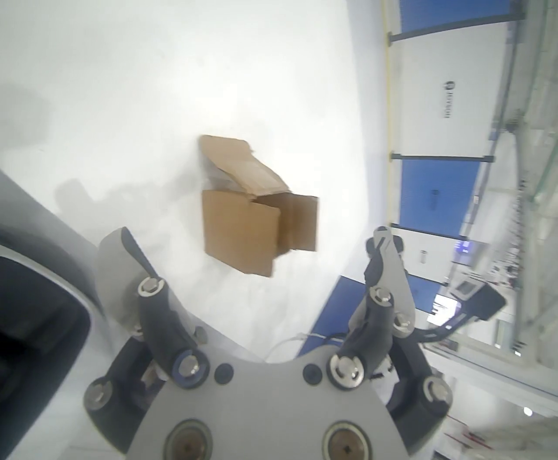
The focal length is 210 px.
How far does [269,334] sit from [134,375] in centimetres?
41.3

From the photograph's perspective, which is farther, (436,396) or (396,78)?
(396,78)

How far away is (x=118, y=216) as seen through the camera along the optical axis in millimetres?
191

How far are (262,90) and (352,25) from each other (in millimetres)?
2127

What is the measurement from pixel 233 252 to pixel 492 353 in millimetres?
6946

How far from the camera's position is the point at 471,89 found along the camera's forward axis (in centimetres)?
202.6

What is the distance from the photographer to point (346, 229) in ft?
2.12

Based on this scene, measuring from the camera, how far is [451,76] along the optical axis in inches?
81.36

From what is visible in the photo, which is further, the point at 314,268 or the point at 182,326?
the point at 314,268

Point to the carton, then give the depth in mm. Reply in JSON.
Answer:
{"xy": [257, 218], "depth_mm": 205}

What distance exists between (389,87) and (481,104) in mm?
1004

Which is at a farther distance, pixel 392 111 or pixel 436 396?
pixel 392 111

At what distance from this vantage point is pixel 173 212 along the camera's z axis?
0.757 ft

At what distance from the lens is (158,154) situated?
0.21 metres

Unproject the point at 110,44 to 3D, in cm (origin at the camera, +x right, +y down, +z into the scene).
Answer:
(-13.2, -15.3, 15.6)

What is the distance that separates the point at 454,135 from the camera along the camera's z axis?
2.42 metres

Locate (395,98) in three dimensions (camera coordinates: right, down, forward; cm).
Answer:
(160.5, -169.1, 258.8)

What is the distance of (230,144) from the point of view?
0.848 feet
